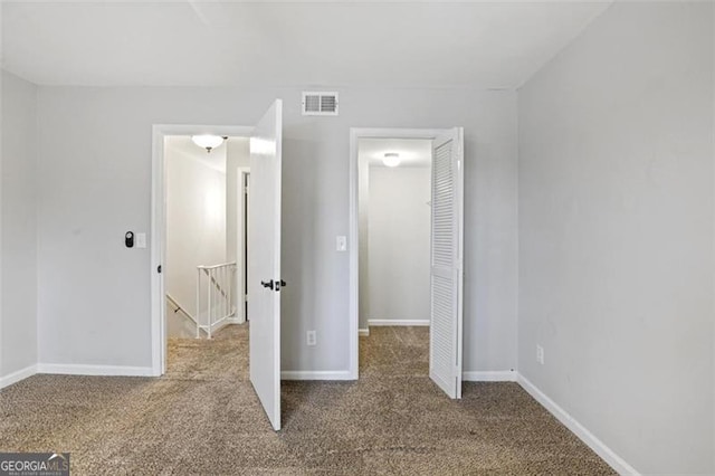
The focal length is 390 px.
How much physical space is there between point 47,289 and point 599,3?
14.4ft

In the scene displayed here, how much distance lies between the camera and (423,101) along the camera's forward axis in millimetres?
3242

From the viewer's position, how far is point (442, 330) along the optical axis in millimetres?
3055

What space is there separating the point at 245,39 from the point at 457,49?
4.49 ft

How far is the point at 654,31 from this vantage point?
1786mm

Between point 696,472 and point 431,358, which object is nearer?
point 696,472

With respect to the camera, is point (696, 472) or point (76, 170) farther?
point (76, 170)

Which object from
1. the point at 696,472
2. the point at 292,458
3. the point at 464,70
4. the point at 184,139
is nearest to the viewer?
the point at 696,472

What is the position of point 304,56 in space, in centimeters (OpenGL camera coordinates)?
(-36, 125, -268)

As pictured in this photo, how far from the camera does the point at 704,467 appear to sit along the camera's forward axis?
1.53m

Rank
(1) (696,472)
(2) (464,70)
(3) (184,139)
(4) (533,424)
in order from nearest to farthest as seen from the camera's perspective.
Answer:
1. (1) (696,472)
2. (4) (533,424)
3. (2) (464,70)
4. (3) (184,139)

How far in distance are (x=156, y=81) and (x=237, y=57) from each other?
0.86 meters

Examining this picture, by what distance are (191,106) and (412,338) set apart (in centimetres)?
338

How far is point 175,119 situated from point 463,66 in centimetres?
231

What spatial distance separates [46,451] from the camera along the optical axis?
6.94 ft

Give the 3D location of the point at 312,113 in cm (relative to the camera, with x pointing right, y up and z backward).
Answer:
(-37, 103, -322)

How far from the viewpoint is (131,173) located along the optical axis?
10.6 feet

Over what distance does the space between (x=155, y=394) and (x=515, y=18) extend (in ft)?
11.2

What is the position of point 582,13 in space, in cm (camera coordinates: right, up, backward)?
(123, 122, -213)

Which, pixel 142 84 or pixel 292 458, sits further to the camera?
pixel 142 84

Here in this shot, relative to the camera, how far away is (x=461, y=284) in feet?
9.38

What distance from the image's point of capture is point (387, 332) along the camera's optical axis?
4969mm

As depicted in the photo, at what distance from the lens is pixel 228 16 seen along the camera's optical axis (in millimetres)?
2195
